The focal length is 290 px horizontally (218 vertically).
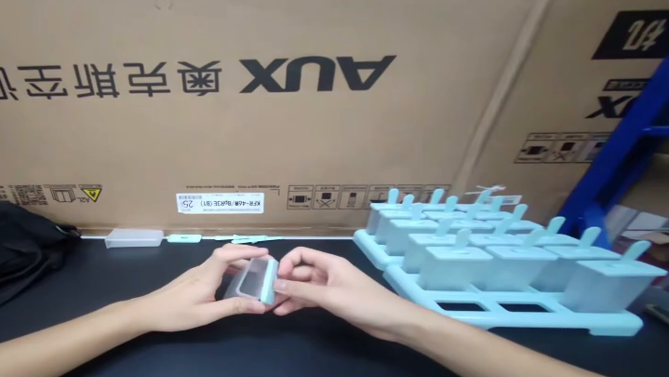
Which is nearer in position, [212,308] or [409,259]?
[212,308]

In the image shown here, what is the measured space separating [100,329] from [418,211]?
15.99 inches

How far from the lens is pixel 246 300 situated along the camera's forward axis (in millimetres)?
248

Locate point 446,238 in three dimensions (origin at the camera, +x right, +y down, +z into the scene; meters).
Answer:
(0.120, 0.079, 0.394)

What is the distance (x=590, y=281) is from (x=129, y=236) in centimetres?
56.5

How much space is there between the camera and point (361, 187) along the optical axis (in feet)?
1.710

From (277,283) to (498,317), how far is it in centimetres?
22.7

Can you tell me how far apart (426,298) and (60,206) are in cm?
56.3

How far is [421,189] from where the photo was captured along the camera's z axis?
546 millimetres

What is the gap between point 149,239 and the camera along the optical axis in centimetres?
41.6

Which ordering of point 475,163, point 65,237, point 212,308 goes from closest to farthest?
point 212,308 < point 65,237 < point 475,163

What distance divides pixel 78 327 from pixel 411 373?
1.013 ft

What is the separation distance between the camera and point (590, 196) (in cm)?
61.7

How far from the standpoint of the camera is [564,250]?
403mm

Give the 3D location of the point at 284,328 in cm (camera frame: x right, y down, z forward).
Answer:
(-4.5, 18.5, 27.8)

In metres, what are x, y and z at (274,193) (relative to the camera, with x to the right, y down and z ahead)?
(-0.095, 0.010, 0.478)

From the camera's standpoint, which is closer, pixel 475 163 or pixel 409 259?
pixel 409 259

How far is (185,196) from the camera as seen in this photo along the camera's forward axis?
43.9 cm

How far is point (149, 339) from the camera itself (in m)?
0.214

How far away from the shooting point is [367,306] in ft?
0.800

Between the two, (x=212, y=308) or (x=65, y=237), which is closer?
(x=212, y=308)

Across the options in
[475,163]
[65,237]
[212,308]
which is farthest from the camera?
[475,163]

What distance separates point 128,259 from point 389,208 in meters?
0.416
